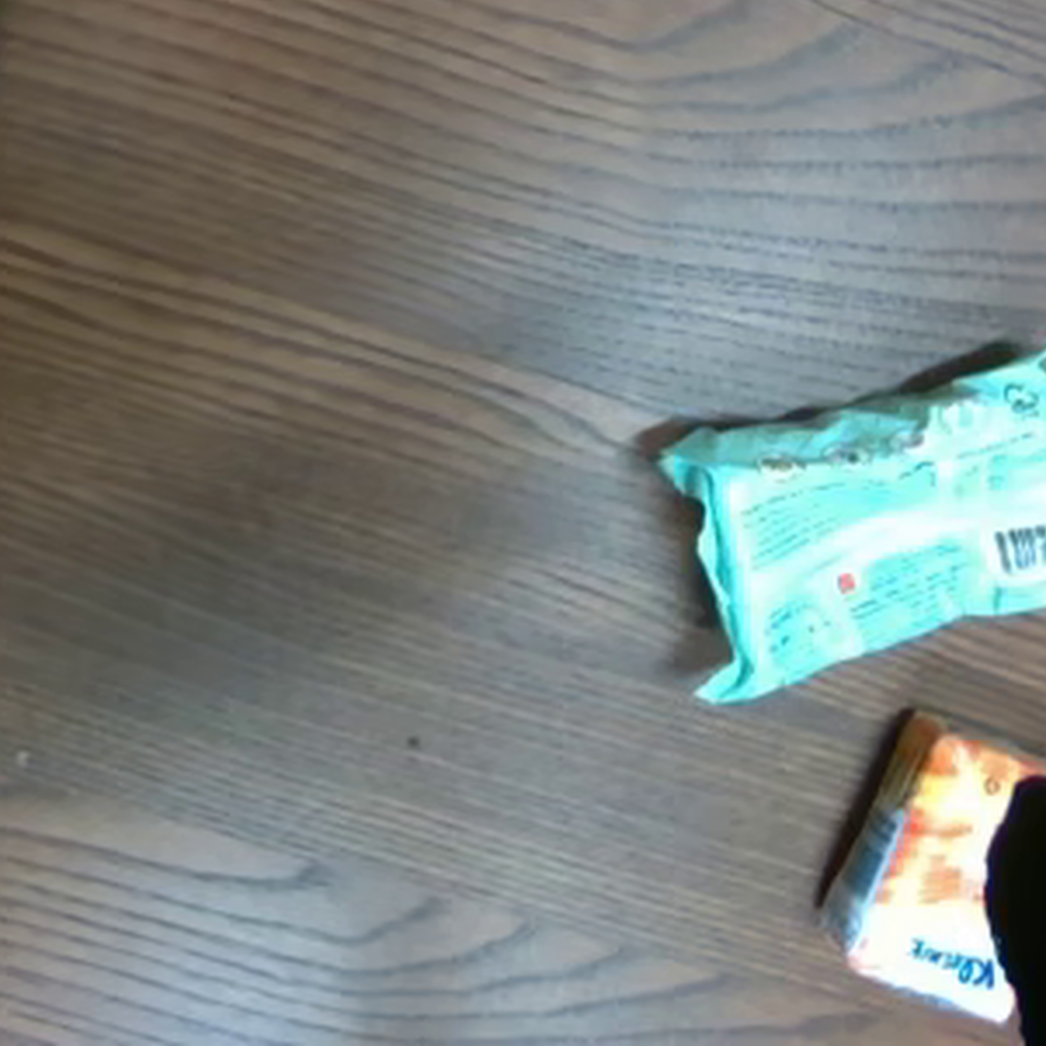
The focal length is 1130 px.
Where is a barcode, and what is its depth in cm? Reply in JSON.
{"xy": [1033, 547], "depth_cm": 31.9}
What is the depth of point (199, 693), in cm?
33.9
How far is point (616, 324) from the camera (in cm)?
33.0
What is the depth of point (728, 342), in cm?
33.1
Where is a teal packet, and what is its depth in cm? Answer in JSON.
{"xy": [894, 512], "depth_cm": 31.1}
